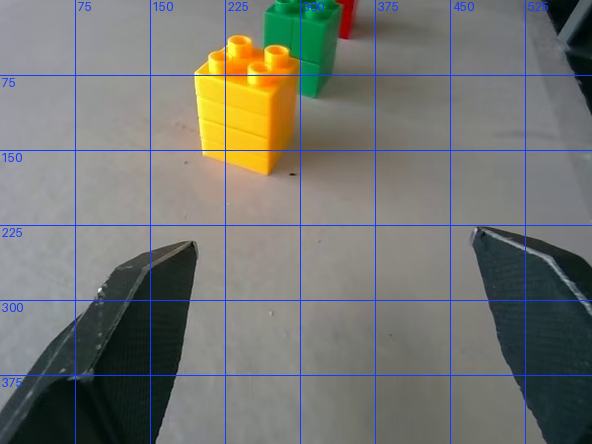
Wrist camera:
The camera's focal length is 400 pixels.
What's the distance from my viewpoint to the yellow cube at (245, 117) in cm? About 15.8 cm.
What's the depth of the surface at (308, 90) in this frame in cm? About 21.1 cm.
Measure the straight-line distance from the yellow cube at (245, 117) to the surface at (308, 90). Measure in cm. About 6.5 cm.
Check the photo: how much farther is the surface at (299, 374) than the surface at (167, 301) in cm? About 3.0 cm.
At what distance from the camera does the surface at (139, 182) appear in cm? About 16.0 cm.
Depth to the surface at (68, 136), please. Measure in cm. About 17.7 cm.
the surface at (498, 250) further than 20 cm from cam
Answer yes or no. No.
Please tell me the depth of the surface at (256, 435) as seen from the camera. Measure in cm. About 10.0 cm.
